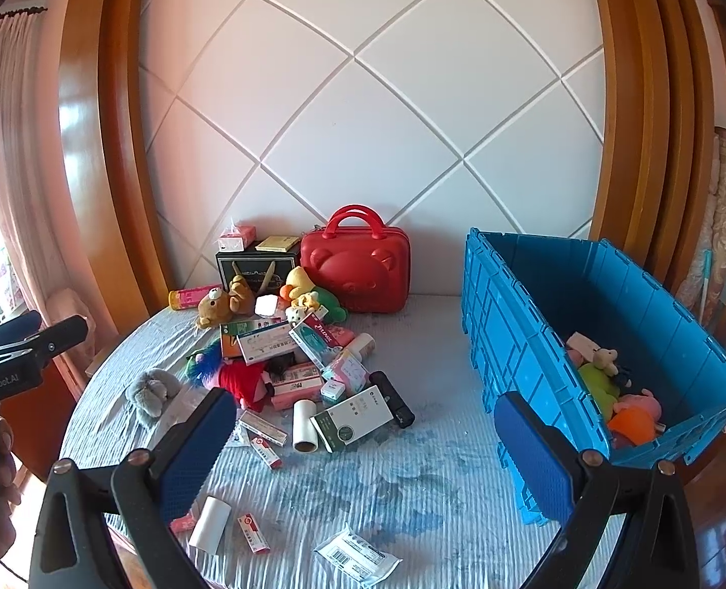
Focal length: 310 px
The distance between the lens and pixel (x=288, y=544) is 36.2 centimetres.
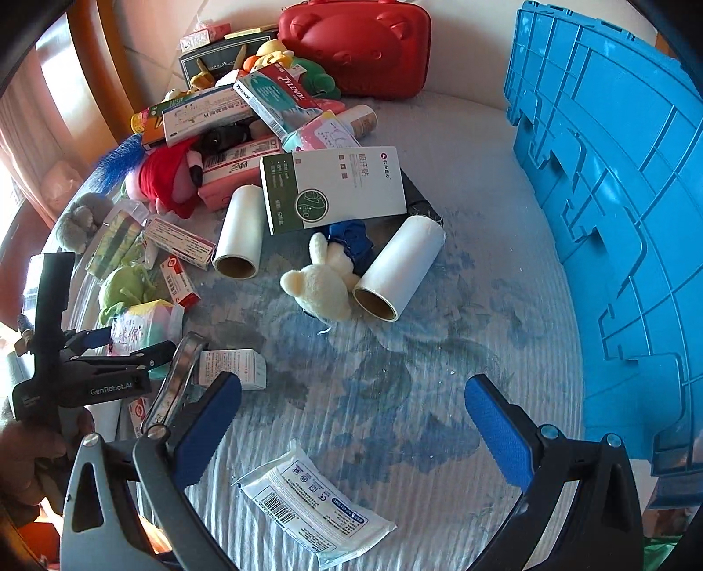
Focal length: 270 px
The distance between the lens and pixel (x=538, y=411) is 19.6 centimetres.
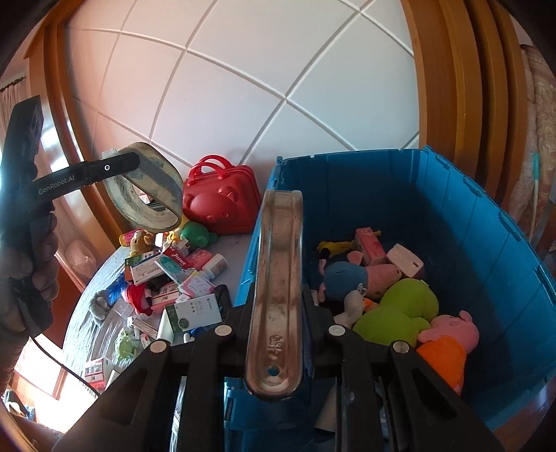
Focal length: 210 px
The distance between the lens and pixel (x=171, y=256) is 56.5 centimetres.
